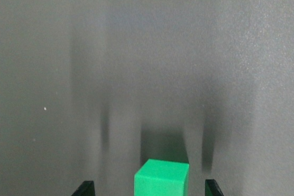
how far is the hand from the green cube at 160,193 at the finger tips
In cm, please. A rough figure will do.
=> Around 3 cm to the green cube at 160,193.
